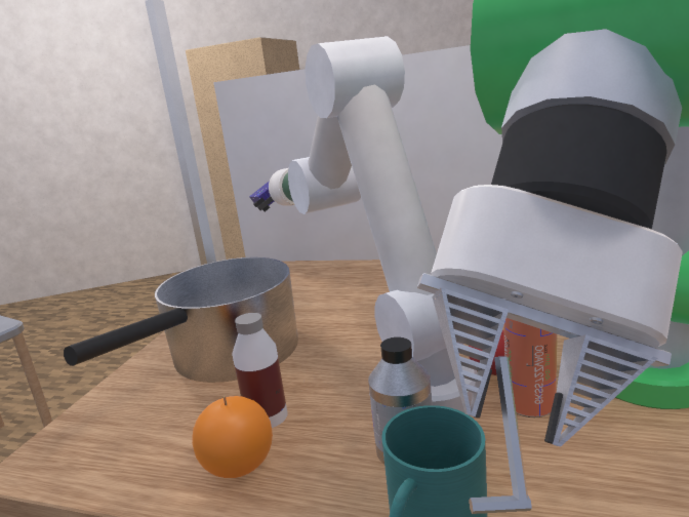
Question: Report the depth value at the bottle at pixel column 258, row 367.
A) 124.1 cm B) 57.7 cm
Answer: B)

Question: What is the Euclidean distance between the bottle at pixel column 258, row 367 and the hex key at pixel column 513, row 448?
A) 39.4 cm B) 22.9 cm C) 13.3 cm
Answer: A)

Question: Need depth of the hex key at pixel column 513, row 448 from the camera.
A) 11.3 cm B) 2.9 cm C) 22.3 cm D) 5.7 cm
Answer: C)

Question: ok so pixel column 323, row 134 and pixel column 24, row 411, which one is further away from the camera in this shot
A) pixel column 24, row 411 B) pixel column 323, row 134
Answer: A)

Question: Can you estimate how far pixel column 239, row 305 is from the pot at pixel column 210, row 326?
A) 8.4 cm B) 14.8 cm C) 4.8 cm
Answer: C)

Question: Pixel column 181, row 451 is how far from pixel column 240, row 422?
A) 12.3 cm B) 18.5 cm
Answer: A)

